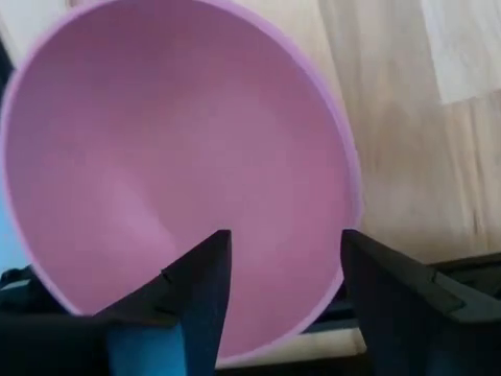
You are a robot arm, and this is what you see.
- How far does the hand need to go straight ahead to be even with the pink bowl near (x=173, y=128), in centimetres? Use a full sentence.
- Ignoring sideways offset, the pink bowl near (x=173, y=128) is ahead of the fingertips along the approach axis by 8.7 centimetres.
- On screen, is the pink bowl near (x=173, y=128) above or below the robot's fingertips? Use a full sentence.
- The pink bowl near (x=173, y=128) appears above the robot's fingertips in the camera image.
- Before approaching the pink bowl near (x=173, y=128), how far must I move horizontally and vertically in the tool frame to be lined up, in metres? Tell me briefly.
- Go 0.056 metres left and 0.021 metres up.
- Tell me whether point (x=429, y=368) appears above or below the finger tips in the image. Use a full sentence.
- In the image, point (x=429, y=368) is below the finger tips.
